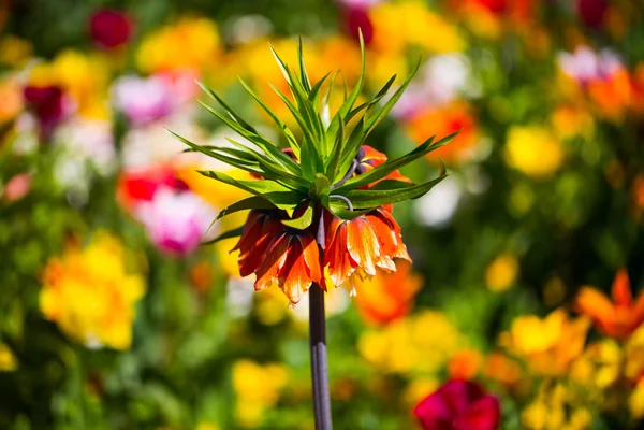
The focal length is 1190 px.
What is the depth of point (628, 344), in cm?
113.1
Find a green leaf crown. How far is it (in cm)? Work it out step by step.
Location: (315, 149)
Edge pixels: (188, 149), (445, 143)
Size in pixels = √((445 − 188)² + (149 − 143)²) = 257 px
Actual size ≈ 16.7 cm
Depth = focal length × actual size ÷ size in pixels = 1190 × 16.7 ÷ 257 = 77.3 cm
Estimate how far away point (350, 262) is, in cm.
76.6
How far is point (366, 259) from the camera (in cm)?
76.4
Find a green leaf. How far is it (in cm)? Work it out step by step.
Location: (395, 163)
Edge pixels: (338, 191), (457, 133)
Size in pixels = √((457 − 338)² + (191 − 133)²) = 132 px
Actual size ≈ 8.4 cm
Depth = focal length × actual size ÷ size in pixels = 1190 × 8.4 ÷ 132 = 75.7 cm
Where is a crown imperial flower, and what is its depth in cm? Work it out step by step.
Location: (317, 186)
Edge pixels: (295, 302), (299, 42)
Size in pixels = √((299 − 295)² + (302 − 42)²) = 260 px
Actual size ≈ 16.8 cm
Depth = focal length × actual size ÷ size in pixels = 1190 × 16.8 ÷ 260 = 76.9 cm
